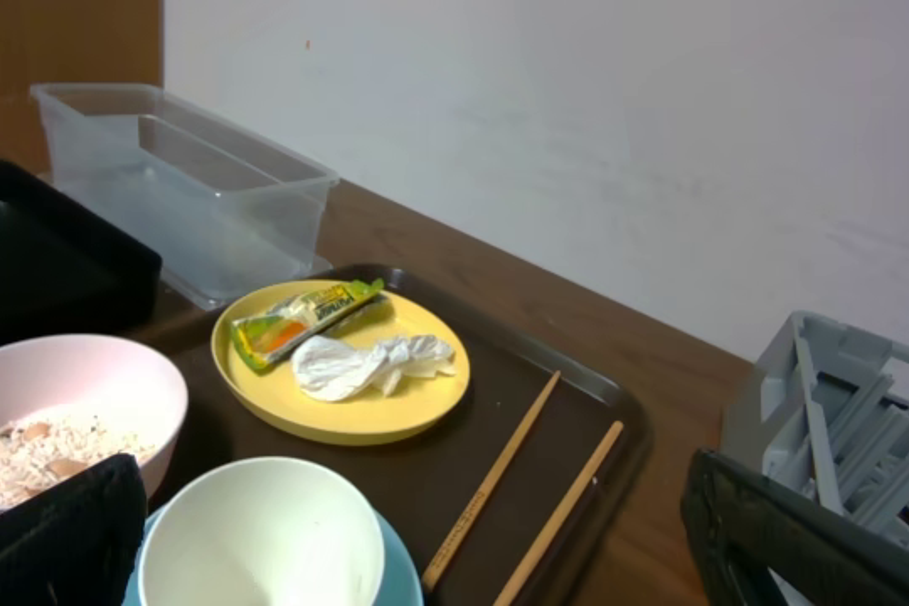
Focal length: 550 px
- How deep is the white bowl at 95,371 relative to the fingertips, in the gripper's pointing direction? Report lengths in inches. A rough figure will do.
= 7
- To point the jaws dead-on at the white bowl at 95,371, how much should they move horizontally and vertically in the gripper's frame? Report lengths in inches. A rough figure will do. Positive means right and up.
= (-7, -4)
